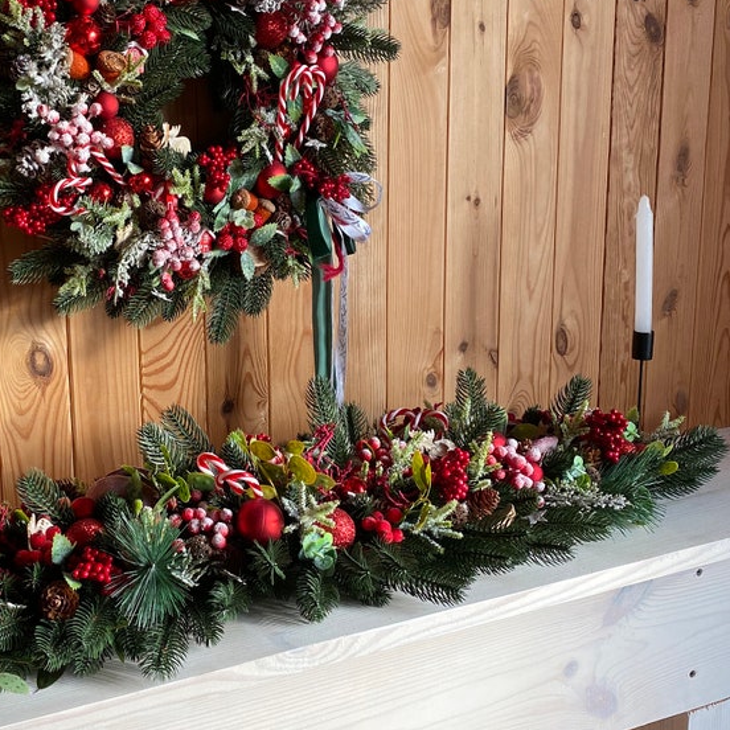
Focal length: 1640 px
<question>Between the red berry wreath at 134,57 and point 474,46, which is at greater depth?</question>
<answer>point 474,46</answer>
<question>depth of the pink berry cluster at 180,246
Give it in meters.</question>
<answer>1.66</answer>
<question>Give the 3D distance separating the pink berry cluster at 180,246 and the christmas garland at 233,540. Give it in meters.</question>
<answer>0.31</answer>
<question>Tell me the distance from the viewpoint to the christmas garland at 233,540. Give it in meters.</question>
<answer>1.57</answer>
<question>Where along the depth axis is point 468,144, counting from the camera in meters?</question>
<answer>2.01</answer>
<question>What's the distance from my viewpoint to point 113,169 in meters?</question>
<answer>1.63</answer>
